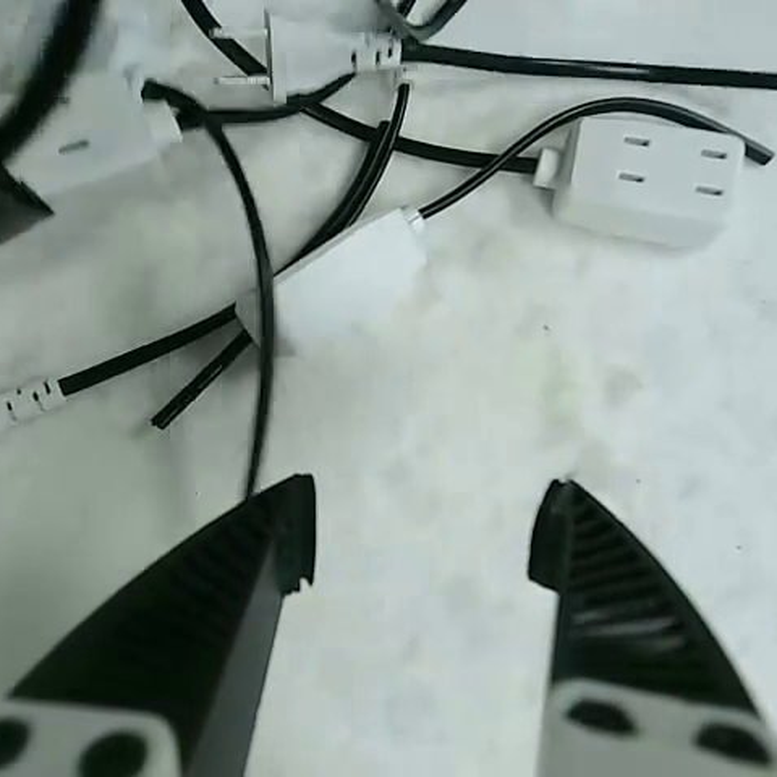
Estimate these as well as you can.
the small socket how wide
(in metres)

That'd be about 0.024 m.

How far apart are the wide socket block at x=651, y=170 and the small socket at x=343, y=275 in real space, point to point? (in metres)

The distance is about 0.094 m.

Find the depth of the small socket. (in metres)

The small socket sits about 0.190 m away.

